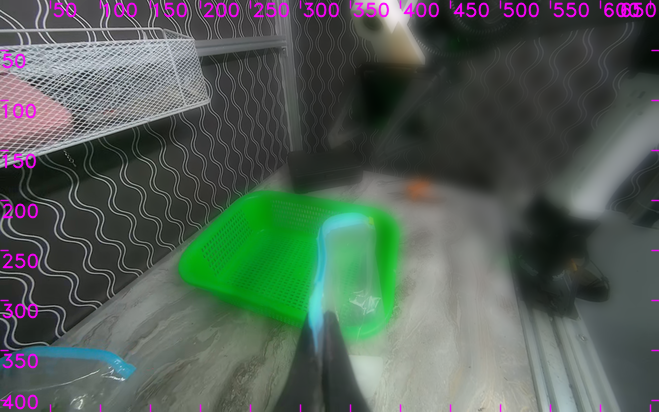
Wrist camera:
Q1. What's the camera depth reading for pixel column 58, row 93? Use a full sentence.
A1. From the lens, pixel column 58, row 93 is about 11.2 in away.

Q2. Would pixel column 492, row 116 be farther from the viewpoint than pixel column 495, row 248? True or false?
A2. True.

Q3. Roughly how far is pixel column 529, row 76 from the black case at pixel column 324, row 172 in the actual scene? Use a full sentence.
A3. The segment joining pixel column 529, row 76 and the black case at pixel column 324, row 172 has a length of 22.3 in.

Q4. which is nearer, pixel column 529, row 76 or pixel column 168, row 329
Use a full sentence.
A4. Comparing pixel column 529, row 76 with pixel column 168, row 329, the nearer to the camera is pixel column 168, row 329.

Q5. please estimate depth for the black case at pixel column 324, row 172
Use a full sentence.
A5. The black case at pixel column 324, row 172 has a depth from the camera of 28.3 in.

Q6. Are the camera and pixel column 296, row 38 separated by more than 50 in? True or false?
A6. False.

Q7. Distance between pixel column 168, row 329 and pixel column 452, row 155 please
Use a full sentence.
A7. The distance of pixel column 168, row 329 from pixel column 452, row 155 is about 32.7 in.

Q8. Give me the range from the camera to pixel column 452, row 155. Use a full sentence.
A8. The estimated depth of pixel column 452, row 155 from the camera is 28.8 in.

